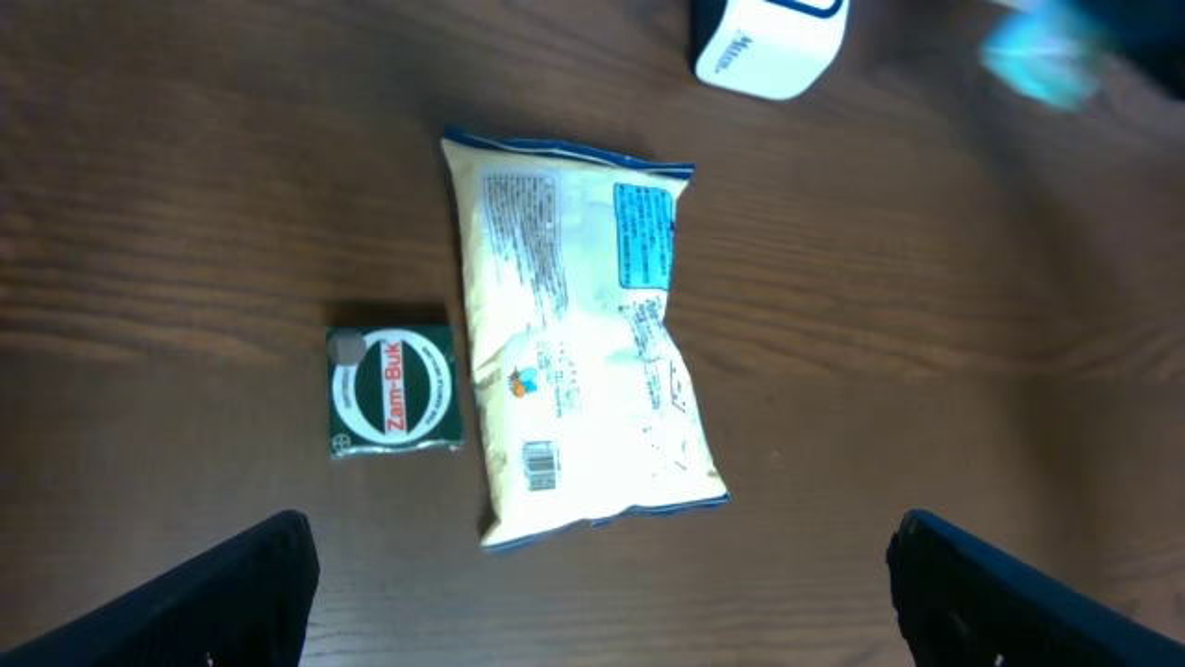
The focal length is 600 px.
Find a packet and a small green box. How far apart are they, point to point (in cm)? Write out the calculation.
Packet: pixel (595, 441), depth ≈ 30.3 cm
Small green box: pixel (393, 362), depth ≈ 29.5 cm
Offset across the image ≈ 10.7 cm
Depth offset = 30.3 − 29.5 = 0.8 cm
Distance = √(offset across the image² + depth offset²) = √(10.7² + 0.8²) = 10.7 cm
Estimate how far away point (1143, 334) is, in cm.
54.6
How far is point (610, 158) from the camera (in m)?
0.321
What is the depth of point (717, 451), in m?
0.376
